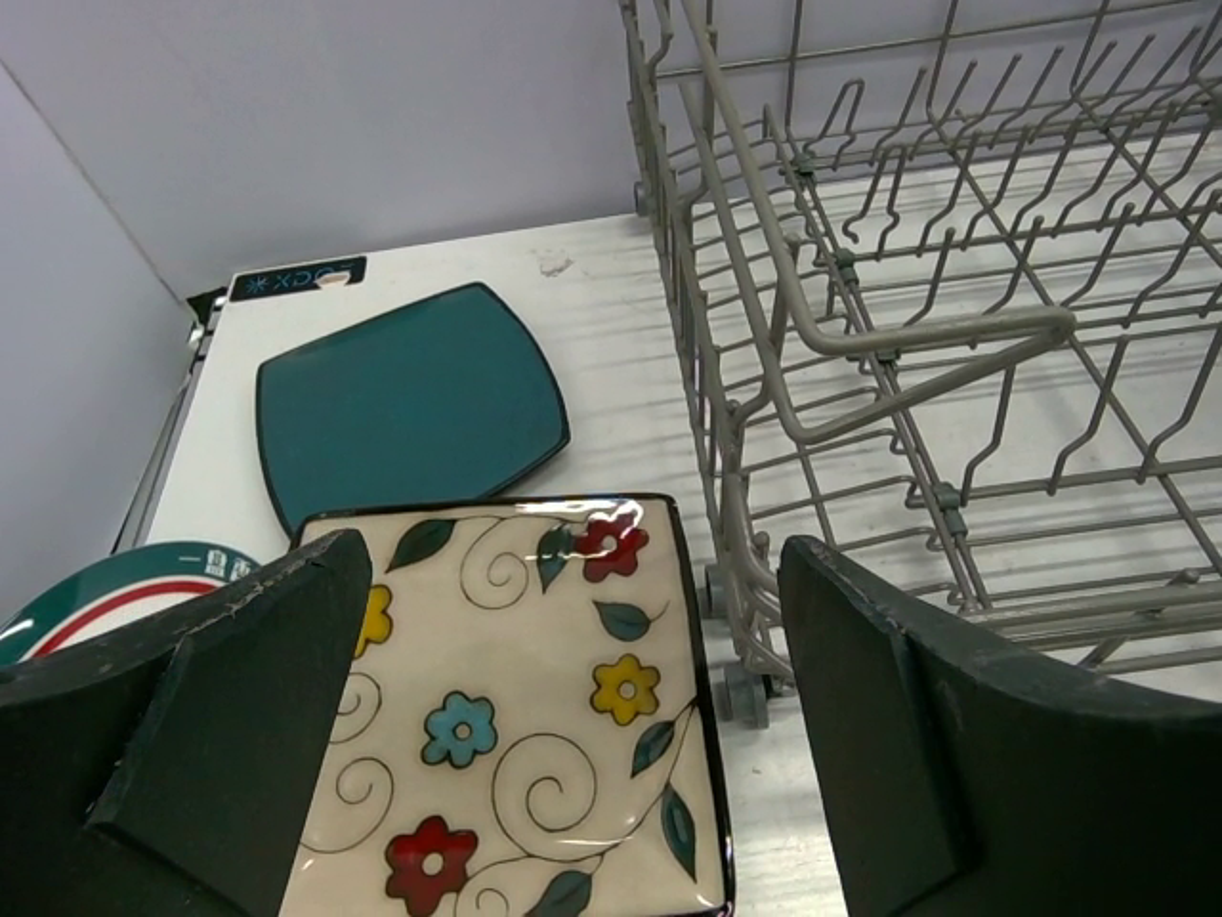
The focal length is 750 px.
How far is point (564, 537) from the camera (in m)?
0.400
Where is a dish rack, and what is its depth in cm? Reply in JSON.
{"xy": [944, 266], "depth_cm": 50.8}
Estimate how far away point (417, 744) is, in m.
0.344
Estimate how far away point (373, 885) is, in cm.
30.8
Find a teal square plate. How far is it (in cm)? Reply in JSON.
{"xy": [430, 402], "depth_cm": 47.5}
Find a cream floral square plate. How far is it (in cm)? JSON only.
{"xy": [524, 765], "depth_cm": 33.7}
